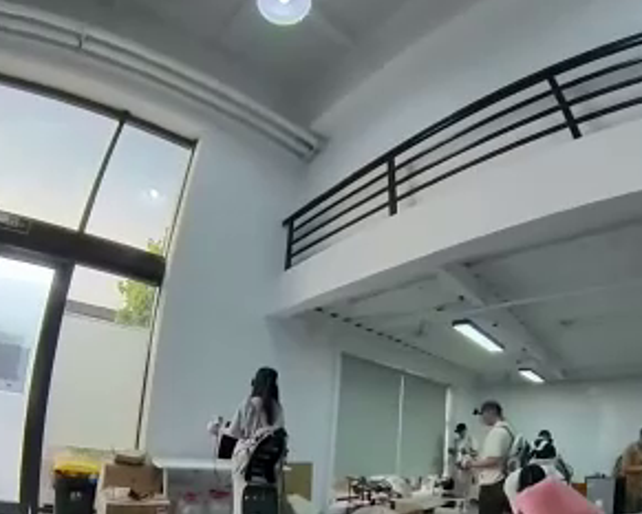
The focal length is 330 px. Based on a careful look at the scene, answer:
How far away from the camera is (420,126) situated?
3121 millimetres

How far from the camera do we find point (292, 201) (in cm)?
426.2

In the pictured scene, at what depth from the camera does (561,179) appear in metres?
1.833

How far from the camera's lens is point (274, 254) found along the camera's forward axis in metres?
3.809

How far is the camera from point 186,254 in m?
3.158

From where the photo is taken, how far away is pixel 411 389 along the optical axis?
4749 millimetres

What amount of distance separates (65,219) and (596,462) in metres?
7.429

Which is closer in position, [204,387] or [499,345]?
[204,387]

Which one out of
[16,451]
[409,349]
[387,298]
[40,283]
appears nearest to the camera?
[16,451]

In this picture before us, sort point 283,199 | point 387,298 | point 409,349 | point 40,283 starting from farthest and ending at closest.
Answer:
point 409,349
point 283,199
point 387,298
point 40,283

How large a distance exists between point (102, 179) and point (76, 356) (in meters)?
1.768

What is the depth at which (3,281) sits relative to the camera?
7.256 feet

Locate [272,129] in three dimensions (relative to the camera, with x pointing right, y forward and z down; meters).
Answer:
(-0.540, 4.074, -1.516)

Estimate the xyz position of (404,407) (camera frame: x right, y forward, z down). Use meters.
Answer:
(1.289, 4.536, 2.135)

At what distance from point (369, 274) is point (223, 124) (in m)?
2.599

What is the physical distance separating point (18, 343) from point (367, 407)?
12.927 ft

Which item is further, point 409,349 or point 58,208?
point 409,349

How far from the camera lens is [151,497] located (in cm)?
164.9

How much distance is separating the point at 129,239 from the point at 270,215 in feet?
5.147

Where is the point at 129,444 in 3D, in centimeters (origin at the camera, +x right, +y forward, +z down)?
(-168.8, 228.8, 151.8)

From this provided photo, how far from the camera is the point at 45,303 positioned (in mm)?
2368

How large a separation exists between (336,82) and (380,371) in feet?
12.075
